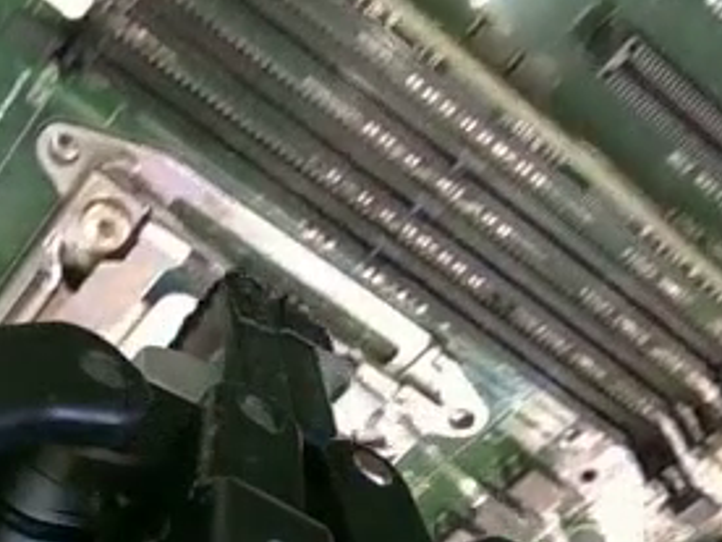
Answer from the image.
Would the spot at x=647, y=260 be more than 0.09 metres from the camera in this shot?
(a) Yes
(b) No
a
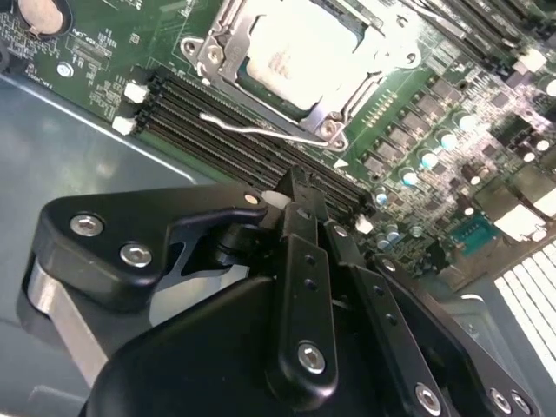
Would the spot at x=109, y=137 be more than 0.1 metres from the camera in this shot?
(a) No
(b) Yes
b
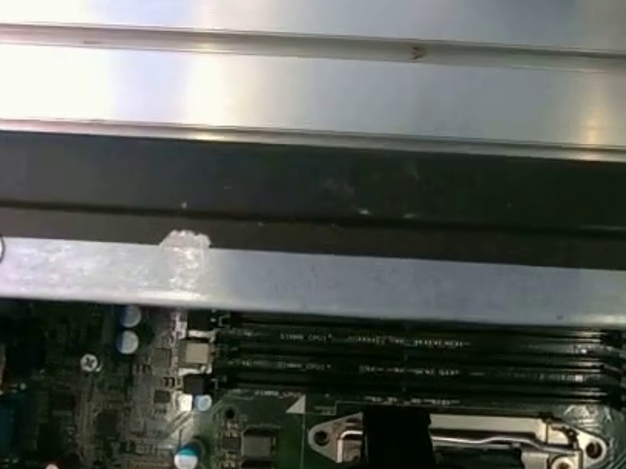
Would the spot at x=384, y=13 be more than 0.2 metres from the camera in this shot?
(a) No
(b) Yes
b
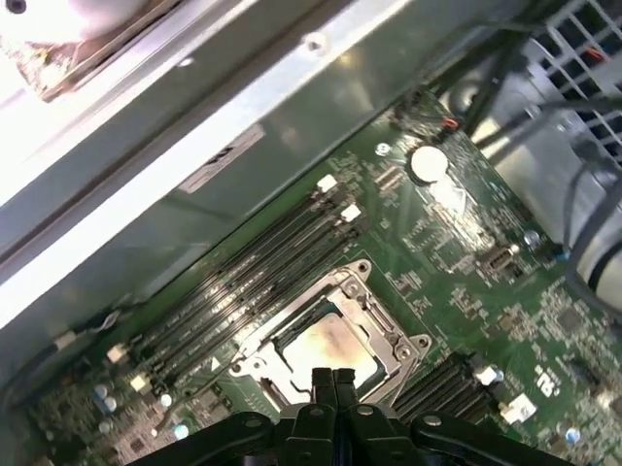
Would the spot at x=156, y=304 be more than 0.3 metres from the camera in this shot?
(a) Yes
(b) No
b
